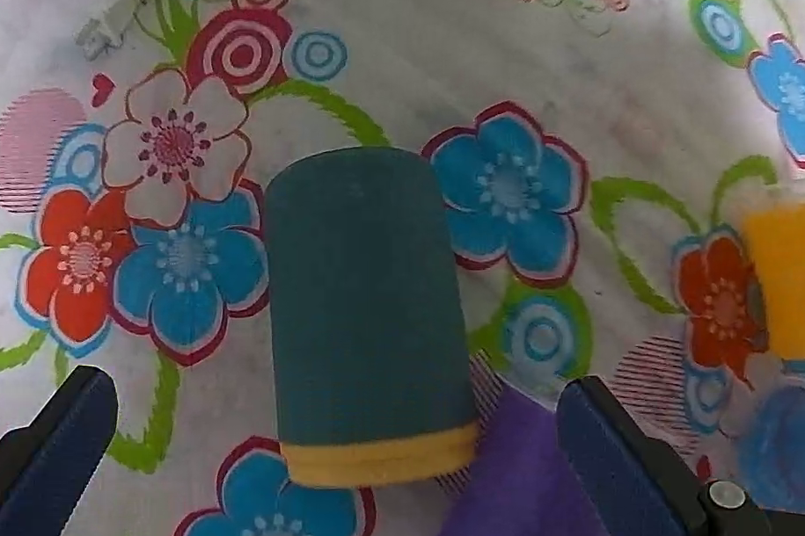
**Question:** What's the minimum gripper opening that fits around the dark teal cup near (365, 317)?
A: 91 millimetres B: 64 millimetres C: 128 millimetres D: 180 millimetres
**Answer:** B

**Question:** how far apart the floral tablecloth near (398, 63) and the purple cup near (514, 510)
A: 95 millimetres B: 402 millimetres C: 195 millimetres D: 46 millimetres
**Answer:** C

